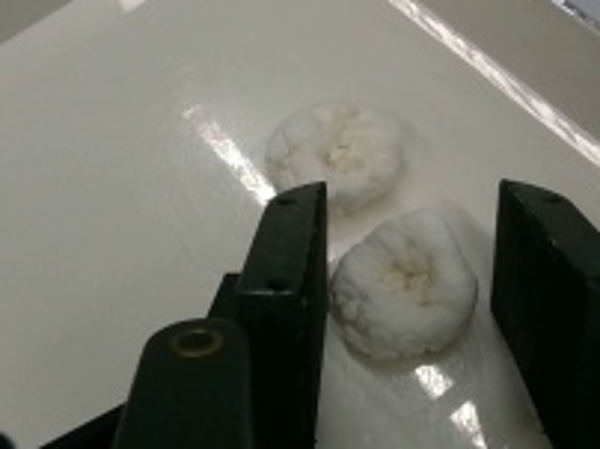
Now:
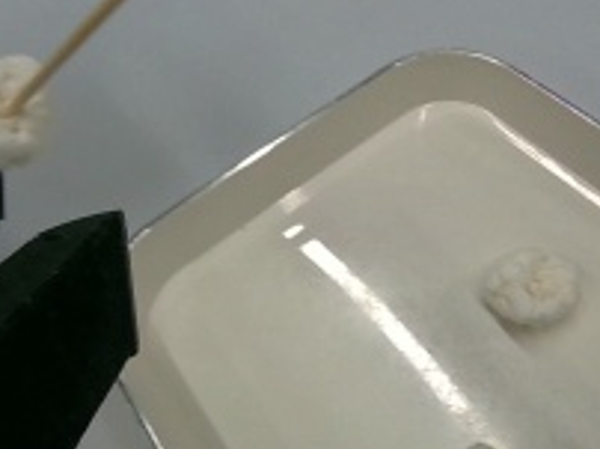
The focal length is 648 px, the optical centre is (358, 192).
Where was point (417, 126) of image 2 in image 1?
out of view
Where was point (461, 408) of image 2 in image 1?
hidden
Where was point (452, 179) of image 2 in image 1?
[251, 12]
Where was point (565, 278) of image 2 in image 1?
[380, 140]
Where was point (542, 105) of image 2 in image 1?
out of view
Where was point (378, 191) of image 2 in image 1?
[146, 30]
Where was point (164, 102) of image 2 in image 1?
out of view
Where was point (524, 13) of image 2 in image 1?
out of view
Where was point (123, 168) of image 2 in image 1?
out of view
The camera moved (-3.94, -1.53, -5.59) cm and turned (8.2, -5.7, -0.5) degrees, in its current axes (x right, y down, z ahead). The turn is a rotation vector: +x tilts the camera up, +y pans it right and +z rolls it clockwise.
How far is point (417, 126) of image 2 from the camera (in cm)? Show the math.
Match in image 1: out of view, so can't triangulate
Estimated depth ~ 22.4 cm
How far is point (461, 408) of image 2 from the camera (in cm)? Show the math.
Match in image 1: hidden, so can't triangulate
Estimated depth ~ 16.3 cm
